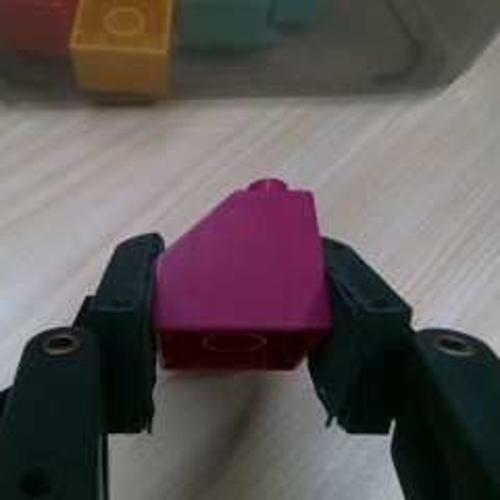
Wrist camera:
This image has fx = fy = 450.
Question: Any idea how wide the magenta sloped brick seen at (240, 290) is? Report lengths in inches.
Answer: 1.4

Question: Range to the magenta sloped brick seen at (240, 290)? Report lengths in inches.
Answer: 3.5

